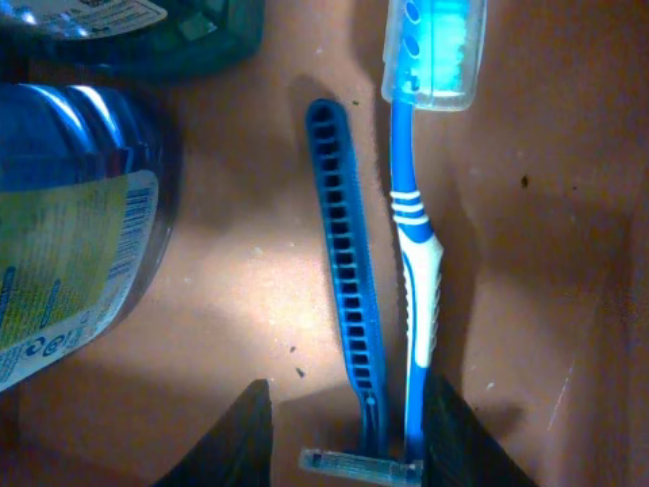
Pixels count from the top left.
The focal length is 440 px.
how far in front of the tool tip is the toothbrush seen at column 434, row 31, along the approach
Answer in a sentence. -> Projected onto the approach axis, the distance from the fingertips to the toothbrush seen at column 434, row 31 comes to 4.4 centimeters.
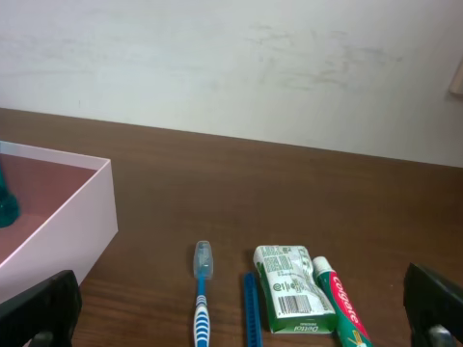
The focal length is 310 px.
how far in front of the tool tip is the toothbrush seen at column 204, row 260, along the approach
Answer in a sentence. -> Projected onto the approach axis, the distance from the fingertips to the toothbrush seen at column 204, row 260 comes to 16.9 centimeters.
